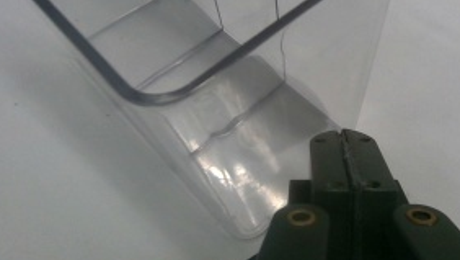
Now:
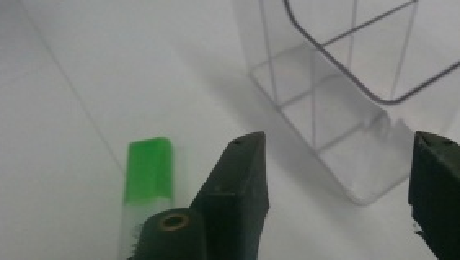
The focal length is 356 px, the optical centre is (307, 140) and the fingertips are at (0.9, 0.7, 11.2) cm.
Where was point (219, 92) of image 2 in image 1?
[28, 89]
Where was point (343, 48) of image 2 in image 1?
out of view
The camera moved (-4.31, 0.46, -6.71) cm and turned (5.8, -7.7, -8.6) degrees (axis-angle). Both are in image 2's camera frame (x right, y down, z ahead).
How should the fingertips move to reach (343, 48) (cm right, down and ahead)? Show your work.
Same point in image 1: out of view, so can't triangulate
Depth by eye ≈ 23.2 cm
Right of the camera = (x − centre x) × depth ÷ focal length = (343 − 307) × 23.2 ÷ 356 = 2.3 cm
Down from the camera = (y − centre y) × depth ÷ focal length = (48 − 140) × 23.2 ÷ 356 = -6.0 cm
From the fingertips = (right, down, depth) − fingertips = (2.3, -6.0, 23.2) − (0.9, 0.7, 11.2) = (1.4, -6.7, 12.0) cm
Would closing now pinch that exact spot? no
